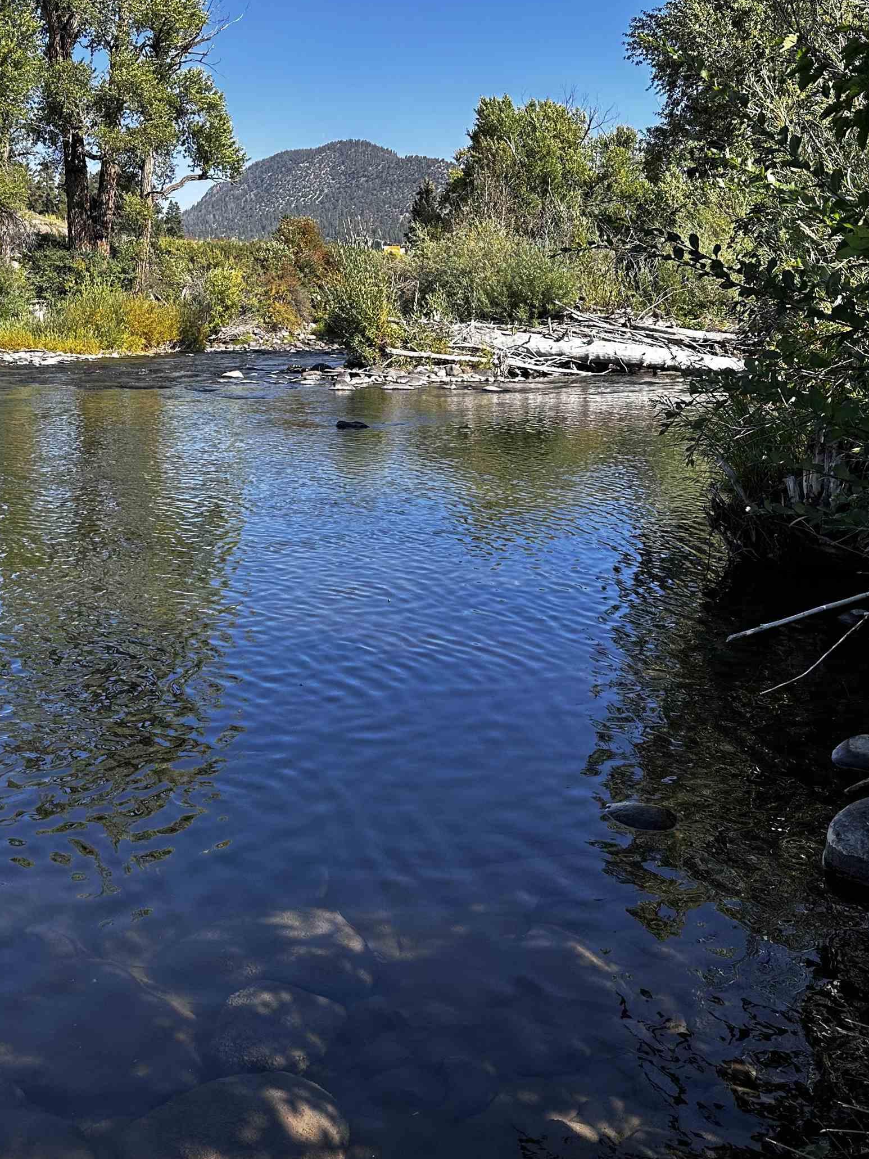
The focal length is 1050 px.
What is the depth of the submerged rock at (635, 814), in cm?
552.3
